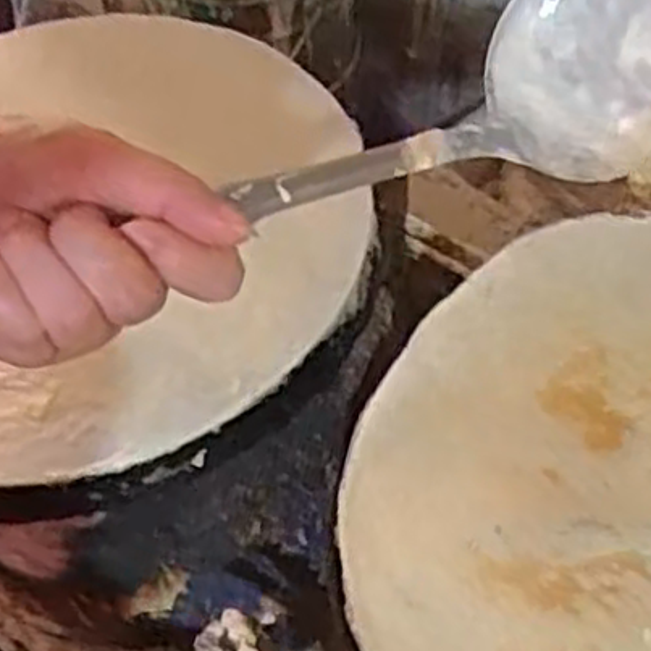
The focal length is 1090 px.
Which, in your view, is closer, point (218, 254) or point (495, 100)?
point (218, 254)

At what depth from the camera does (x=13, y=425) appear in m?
0.62

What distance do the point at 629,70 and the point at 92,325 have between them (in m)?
0.23

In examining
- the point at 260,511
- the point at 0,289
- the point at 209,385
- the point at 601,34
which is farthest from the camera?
the point at 260,511

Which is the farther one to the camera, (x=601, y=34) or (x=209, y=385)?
(x=209, y=385)

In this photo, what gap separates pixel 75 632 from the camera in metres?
0.81

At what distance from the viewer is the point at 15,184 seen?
0.34m

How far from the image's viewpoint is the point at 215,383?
0.61 meters

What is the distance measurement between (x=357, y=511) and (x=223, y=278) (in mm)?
236

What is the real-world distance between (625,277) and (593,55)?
0.23 meters

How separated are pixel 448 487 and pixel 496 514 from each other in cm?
2.9

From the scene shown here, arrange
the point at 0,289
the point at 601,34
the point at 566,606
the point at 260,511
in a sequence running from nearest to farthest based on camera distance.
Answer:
1. the point at 0,289
2. the point at 601,34
3. the point at 566,606
4. the point at 260,511

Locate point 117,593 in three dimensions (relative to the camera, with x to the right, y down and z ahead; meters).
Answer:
(-0.142, 0.183, 0.749)

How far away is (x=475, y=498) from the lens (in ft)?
1.83

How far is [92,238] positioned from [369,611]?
0.889 ft

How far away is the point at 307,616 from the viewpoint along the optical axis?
0.91 m

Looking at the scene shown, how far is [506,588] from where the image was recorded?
52.7 cm

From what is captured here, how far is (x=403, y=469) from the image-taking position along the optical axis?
570mm

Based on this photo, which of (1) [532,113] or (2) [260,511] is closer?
(1) [532,113]

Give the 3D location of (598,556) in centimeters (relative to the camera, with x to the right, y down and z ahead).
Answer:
(13.2, 11.2, 52.6)

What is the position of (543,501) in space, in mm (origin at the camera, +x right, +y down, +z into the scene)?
(111, 89, 551)

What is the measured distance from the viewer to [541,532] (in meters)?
0.54

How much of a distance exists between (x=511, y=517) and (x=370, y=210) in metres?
0.24
